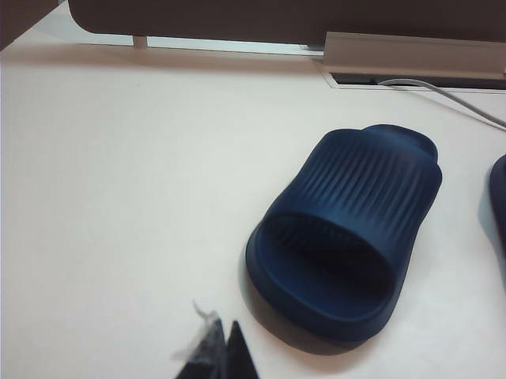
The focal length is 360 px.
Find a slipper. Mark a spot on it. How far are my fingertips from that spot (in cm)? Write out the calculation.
Where the fingertips would meet: pixel (224, 334), depth ≈ 9.5 cm
Slipper: pixel (329, 248), depth ≈ 25.0 cm
Ahead = object depth - fingertip depth = 25.0 - 9.5 = 15.5 cm
Right of the fingertips ≈ 5.8 cm
Down from the fingertips ≈ 0.2 cm
Straight-line distance = √(ahead² + right² + down²) = √(15.5² + 5.8² + 0.2²) = 16.6 cm
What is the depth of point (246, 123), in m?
0.440
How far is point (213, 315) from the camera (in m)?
0.230
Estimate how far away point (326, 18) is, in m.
0.626
